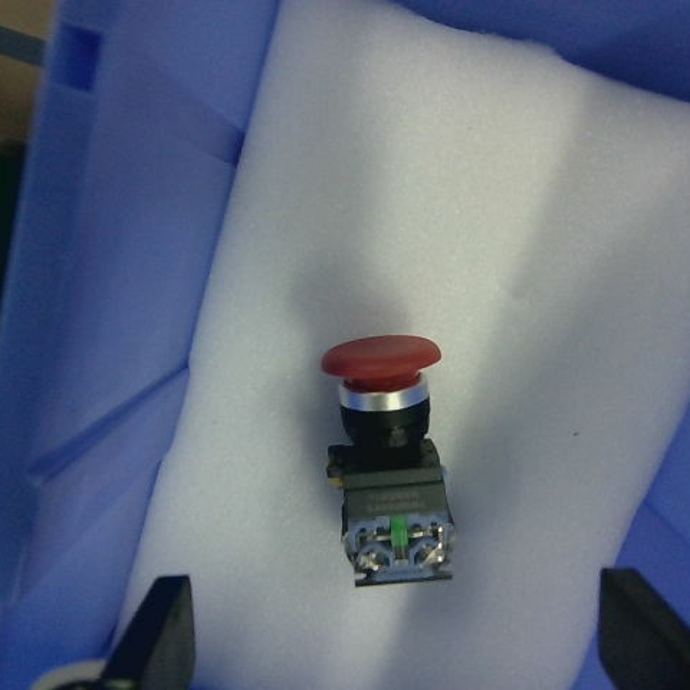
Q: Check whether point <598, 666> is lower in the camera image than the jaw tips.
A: yes
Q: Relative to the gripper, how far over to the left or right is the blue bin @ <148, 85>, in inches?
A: 2.0 to the left
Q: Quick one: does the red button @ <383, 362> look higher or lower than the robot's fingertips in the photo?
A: higher
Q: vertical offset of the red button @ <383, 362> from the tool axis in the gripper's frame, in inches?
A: 1.9 up
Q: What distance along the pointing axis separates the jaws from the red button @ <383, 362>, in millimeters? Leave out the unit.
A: 48
